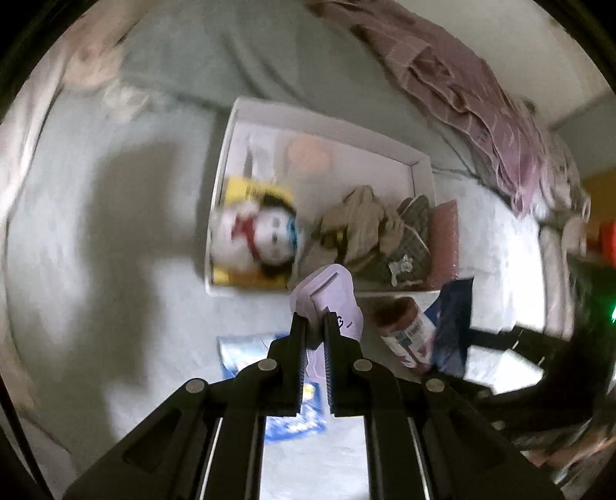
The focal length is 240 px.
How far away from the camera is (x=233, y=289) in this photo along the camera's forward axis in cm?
18.5

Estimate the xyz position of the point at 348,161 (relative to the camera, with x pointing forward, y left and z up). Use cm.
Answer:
(27.2, -4.4, 11.8)

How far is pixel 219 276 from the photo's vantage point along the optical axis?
19.3cm

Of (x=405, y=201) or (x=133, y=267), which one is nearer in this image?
(x=133, y=267)

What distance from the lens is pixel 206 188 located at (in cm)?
22.2

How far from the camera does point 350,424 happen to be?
0.22 m

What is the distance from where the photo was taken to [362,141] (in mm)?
267

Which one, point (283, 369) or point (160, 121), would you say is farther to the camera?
point (160, 121)

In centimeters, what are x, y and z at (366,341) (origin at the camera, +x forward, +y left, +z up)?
(25.3, -6.1, -9.6)

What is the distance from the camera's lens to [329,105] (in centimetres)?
23.9

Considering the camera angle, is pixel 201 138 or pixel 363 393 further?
pixel 201 138

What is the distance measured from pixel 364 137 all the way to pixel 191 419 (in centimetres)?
30.2

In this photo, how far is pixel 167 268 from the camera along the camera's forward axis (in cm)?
19.5

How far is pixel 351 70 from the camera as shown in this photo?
0.21 metres

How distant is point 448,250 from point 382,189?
117 millimetres

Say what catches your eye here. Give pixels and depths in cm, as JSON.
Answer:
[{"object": "dark green plaid pouch", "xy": [416, 231], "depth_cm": 24.2}, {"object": "flat blue printed packet", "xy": [246, 346], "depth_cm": 20.8}, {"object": "pale grey-green bed", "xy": [116, 269], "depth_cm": 17.4}, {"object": "red scarf", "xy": [243, 227], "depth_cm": 16.9}, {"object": "shallow white cardboard box", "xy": [420, 162], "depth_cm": 29.7}, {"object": "pale lilac soft pouch", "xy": [335, 296], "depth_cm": 13.6}]

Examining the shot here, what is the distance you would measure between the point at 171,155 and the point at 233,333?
0.673 feet

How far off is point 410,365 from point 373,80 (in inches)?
13.45
